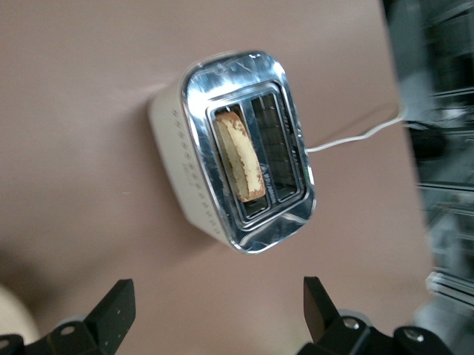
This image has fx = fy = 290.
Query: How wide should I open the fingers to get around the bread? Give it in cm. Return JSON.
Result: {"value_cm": 3.2}
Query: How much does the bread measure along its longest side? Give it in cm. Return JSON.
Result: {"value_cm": 10.8}
